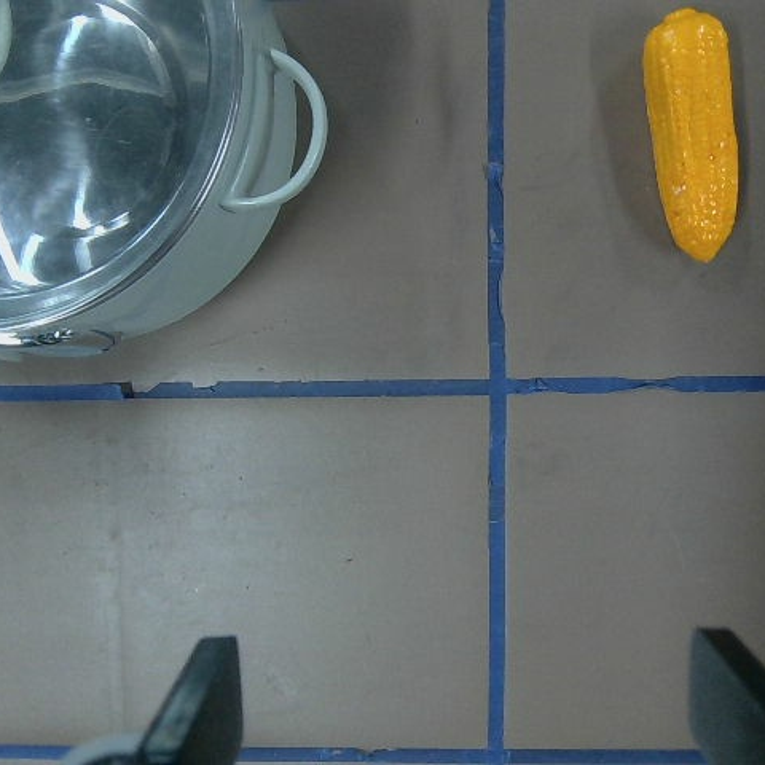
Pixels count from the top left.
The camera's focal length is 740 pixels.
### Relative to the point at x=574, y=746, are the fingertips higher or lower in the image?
In the image, the fingertips appear higher than the point at x=574, y=746.

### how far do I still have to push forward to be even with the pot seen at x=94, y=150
Still 25.1 centimetres.

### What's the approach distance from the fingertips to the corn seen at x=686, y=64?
Roughly 26.0 centimetres.

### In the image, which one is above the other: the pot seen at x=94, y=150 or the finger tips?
The pot seen at x=94, y=150 appears above the finger tips in the image.

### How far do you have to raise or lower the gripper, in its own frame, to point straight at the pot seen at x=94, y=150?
Move the gripper 16.0 centimetres up.

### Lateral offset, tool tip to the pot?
Around 17.9 centimetres left.

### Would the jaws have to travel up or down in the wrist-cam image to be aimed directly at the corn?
Shift up.

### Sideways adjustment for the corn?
14.0 centimetres right, more or less.

